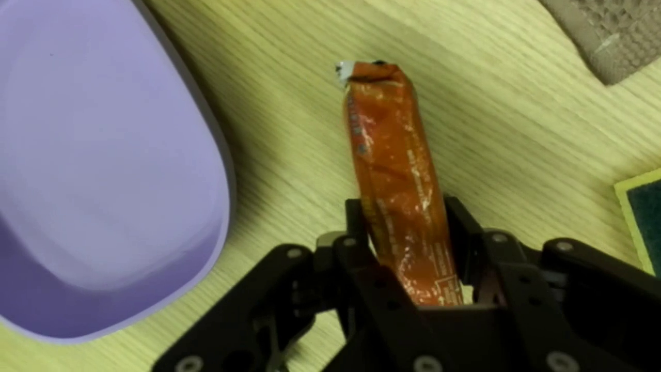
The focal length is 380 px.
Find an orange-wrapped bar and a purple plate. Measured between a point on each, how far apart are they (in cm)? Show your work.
Orange-wrapped bar: at (387, 129), depth ≈ 13.9 cm
Purple plate: at (104, 129), depth ≈ 19.8 cm
Gap in the image plane ≈ 14.1 cm
Depth gap = 19.8 - 13.9 = 5.9 cm
Distance = √(gap in the image plane² + depth gap²) = √(14.1² + 5.9²) = 15.3 cm
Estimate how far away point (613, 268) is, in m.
0.106
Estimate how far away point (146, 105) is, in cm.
18.9
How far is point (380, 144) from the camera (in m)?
0.140
